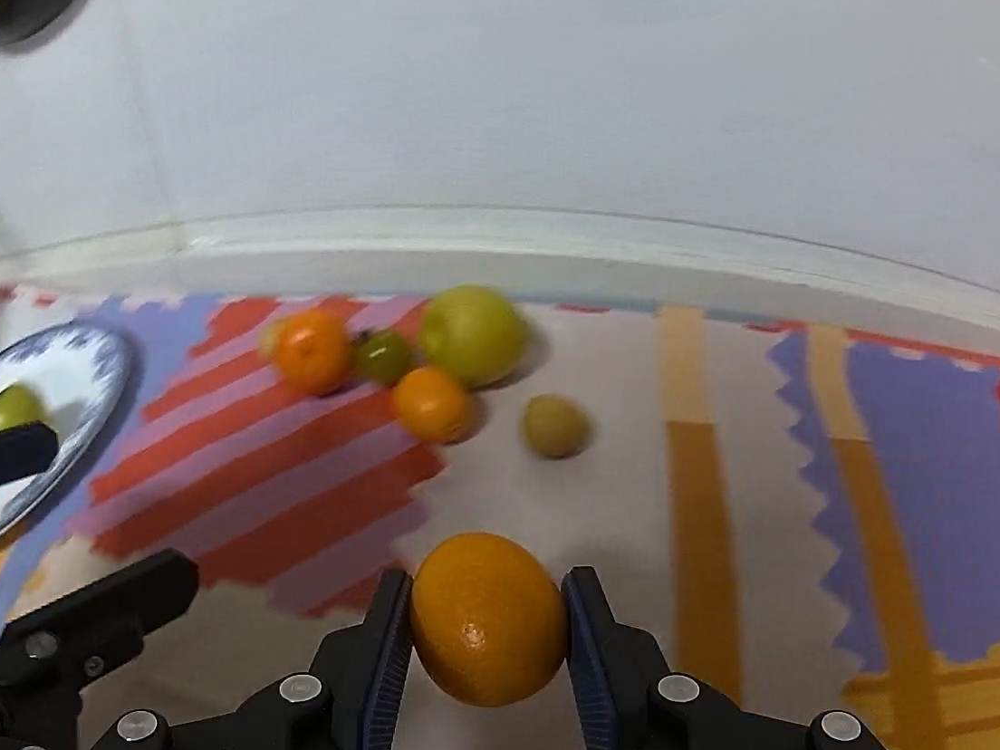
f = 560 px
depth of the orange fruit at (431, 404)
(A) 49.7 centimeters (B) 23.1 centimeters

B

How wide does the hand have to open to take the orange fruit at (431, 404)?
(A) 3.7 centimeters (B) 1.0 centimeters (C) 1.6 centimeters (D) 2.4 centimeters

A

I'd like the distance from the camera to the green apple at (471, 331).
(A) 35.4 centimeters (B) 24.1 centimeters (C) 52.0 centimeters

B

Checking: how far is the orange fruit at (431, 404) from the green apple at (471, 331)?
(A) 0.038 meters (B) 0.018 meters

A

